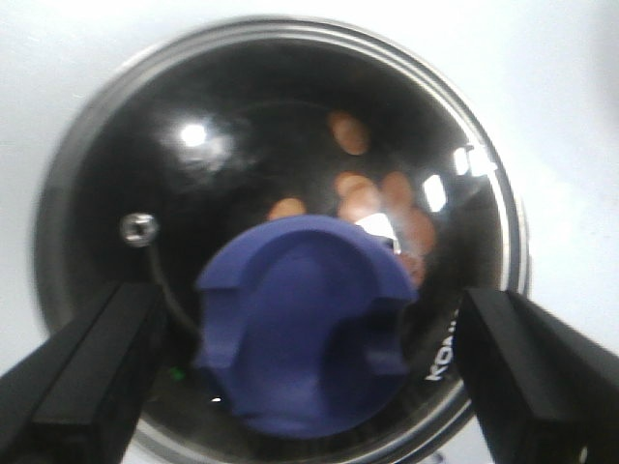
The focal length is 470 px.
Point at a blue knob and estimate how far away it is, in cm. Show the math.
Pixel: (304, 297)
Edges: (302, 437), (308, 216)
Size in the image = √((308 - 302)² + (437 - 216)²) = 221 px
Real size ≈ 5.9 cm
Distance = focal length · real size / size in the image = 470 · 5.9 / 221 = 12.5 cm
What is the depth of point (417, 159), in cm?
23.9
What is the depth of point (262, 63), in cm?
20.1
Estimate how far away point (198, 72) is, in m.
0.186
